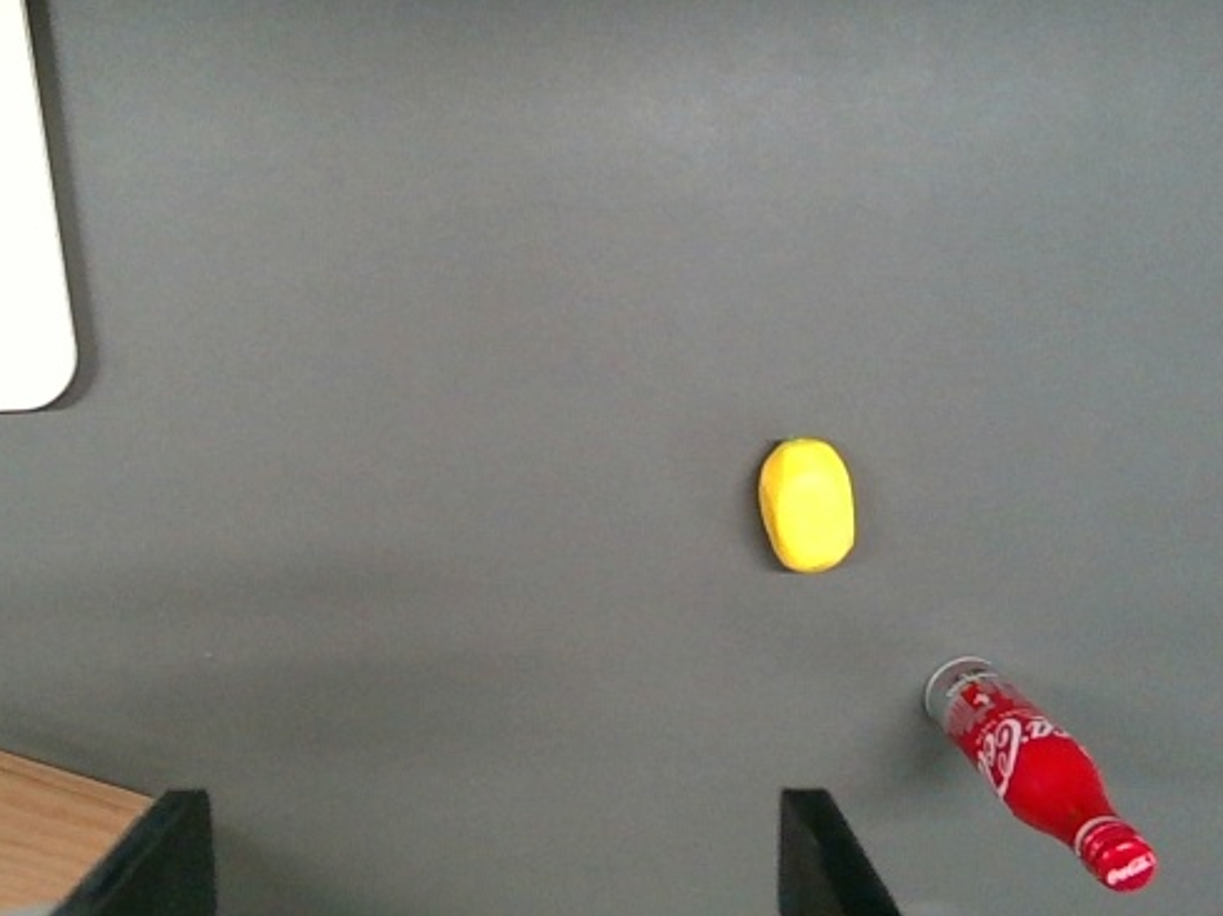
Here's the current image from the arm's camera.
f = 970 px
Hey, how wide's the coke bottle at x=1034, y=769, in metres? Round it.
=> 0.05
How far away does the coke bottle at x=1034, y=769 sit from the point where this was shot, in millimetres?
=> 490
